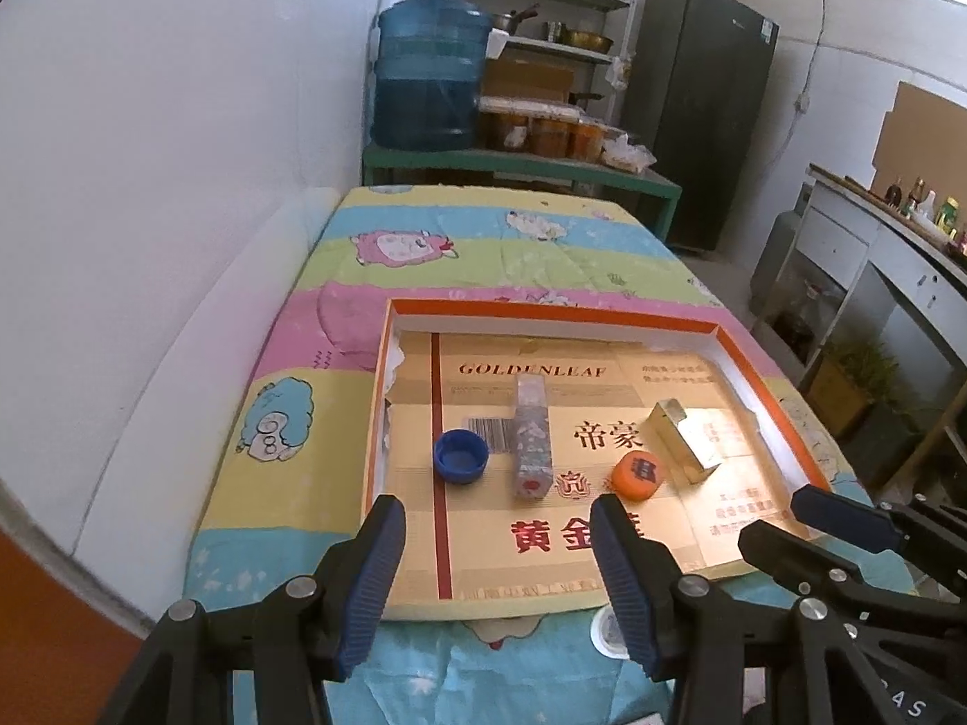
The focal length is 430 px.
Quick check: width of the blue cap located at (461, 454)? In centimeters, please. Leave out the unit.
3.1
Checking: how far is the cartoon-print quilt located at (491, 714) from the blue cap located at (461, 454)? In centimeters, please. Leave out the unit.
14.2
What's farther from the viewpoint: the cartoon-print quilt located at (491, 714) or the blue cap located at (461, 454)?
blue cap
